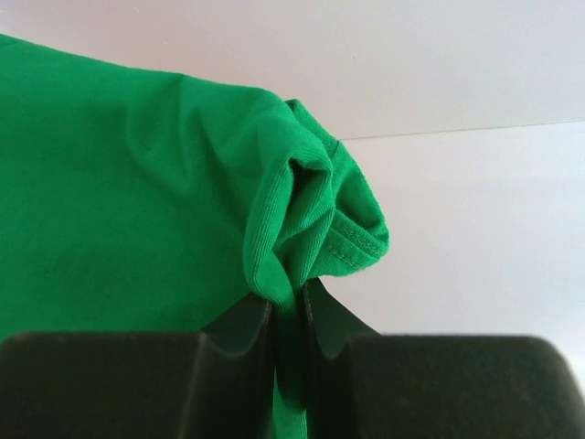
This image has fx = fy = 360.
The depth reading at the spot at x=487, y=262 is 0.38 meters.
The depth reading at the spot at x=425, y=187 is 0.42 meters.
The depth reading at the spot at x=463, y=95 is 0.36 meters.
